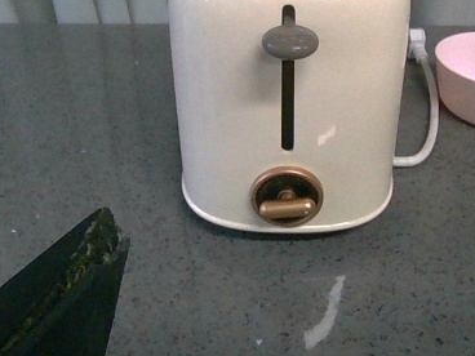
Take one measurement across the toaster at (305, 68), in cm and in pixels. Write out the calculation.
True span: about 11.8 cm
Edge pixels: (173, 68), (403, 68)
Span in pixels = 403 - 173 = 230 px
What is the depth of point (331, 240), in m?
0.309
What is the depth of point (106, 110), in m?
0.444
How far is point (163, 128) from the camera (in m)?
0.419
